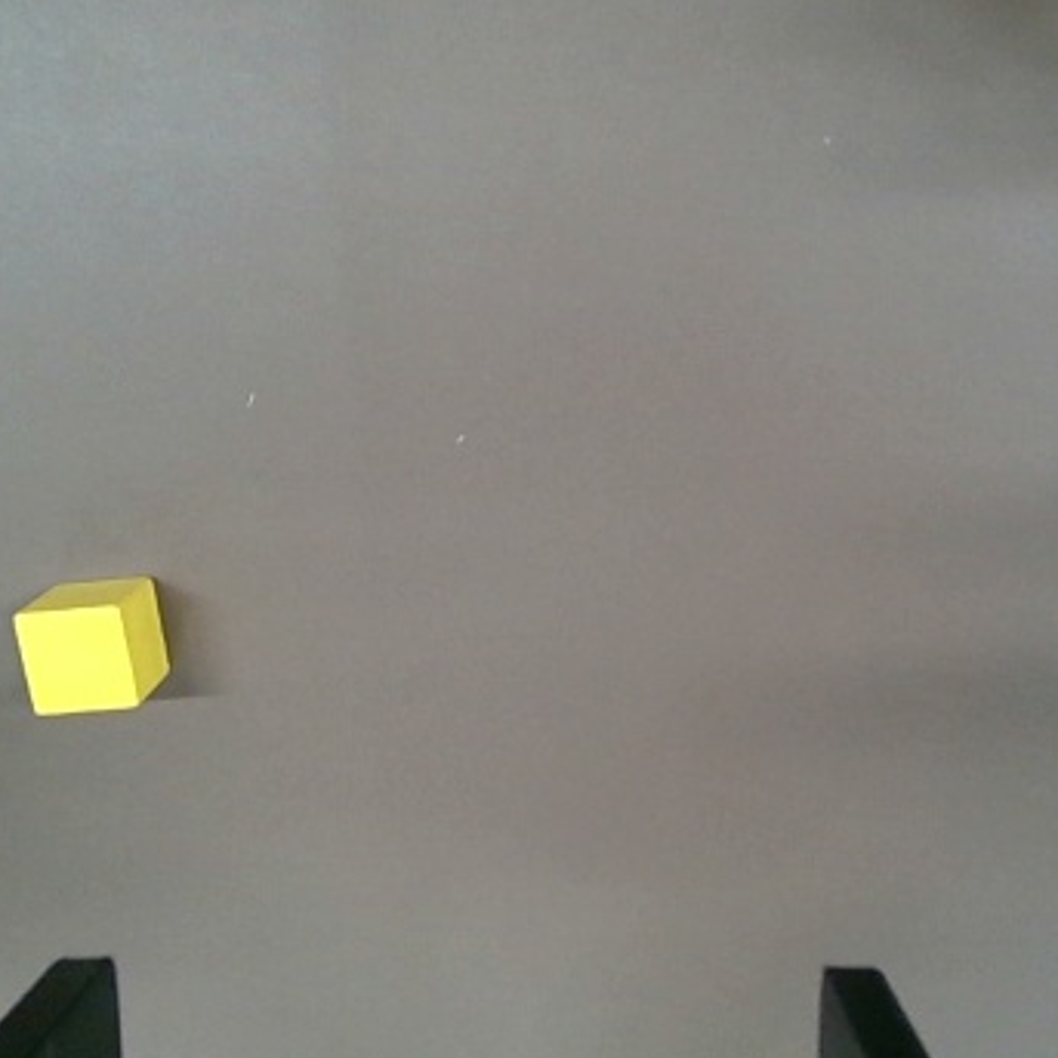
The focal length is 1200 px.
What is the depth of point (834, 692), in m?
0.59
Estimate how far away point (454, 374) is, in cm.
55.1
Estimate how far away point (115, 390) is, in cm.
55.6
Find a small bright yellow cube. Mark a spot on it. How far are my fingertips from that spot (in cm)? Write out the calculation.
Where the fingertips would meet: at (481, 997), depth ≈ 16.4 cm
Small bright yellow cube: at (90, 636), depth ≈ 53.7 cm
Forward = object depth - fingertip depth = 53.7 - 16.4 = 37.3 cm
Right of the fingertips ≈ -20.1 cm
Down from the fingertips ≈ -2.6 cm
Straight-line distance = √(forward² + right² + down²) = √(37.3² + (-20.1)² + (-2.6)²) = 42.5 cm
